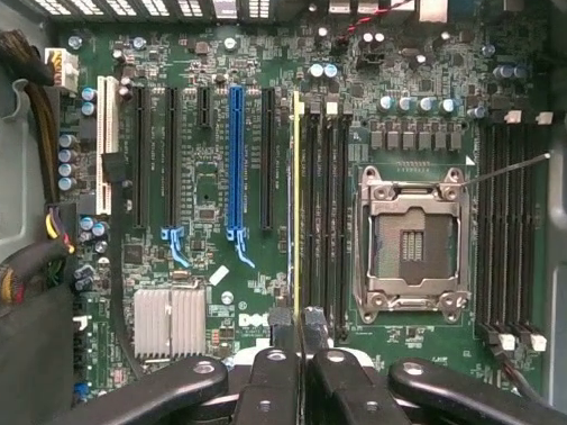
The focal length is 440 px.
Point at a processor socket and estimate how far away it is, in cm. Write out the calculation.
Pixel: (411, 245)
Opposite edges: (411, 182), (411, 310)
Size in pixels = 310 - 182 = 128 px
Real size ≈ 8.4 cm
Distance = focal length · real size / size in pixels = 440 · 8.4 / 128 = 28.9 cm
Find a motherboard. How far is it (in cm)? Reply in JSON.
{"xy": [203, 189], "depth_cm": 28.8}
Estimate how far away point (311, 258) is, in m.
0.29
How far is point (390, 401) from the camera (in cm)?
8.7
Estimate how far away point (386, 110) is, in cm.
28.9
